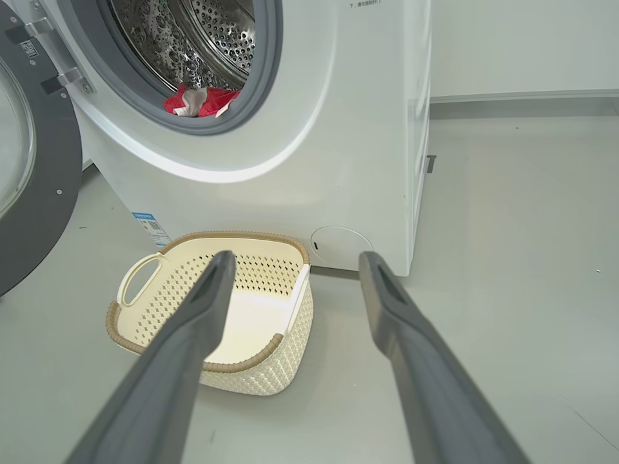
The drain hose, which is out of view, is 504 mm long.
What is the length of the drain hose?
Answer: 504 mm
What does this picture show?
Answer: A two-fingered gripper is over a cream basket on the floor, in front of an open front-loading washing machine with red and white fabric inside.
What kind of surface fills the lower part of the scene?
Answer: A plain grey floor
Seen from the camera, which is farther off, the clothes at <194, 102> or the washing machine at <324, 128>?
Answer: The clothes.
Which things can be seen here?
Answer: Washing machine, red and white fabric, basket, gripper fingers
